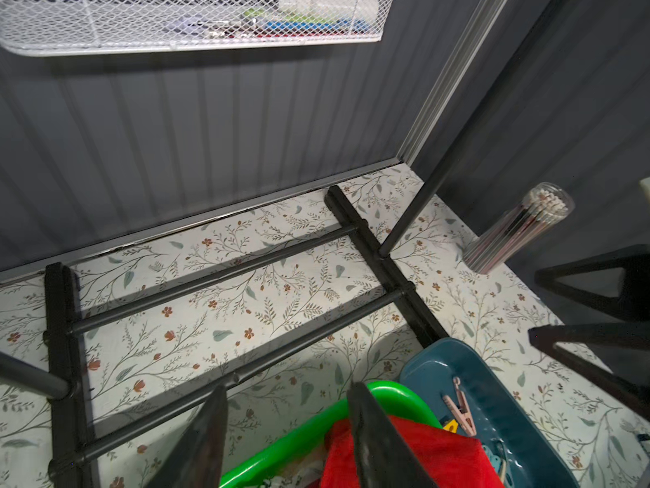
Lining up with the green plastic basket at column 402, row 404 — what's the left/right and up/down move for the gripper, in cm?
Right: 14.9cm, down: 25.6cm
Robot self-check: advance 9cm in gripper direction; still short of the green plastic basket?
Yes
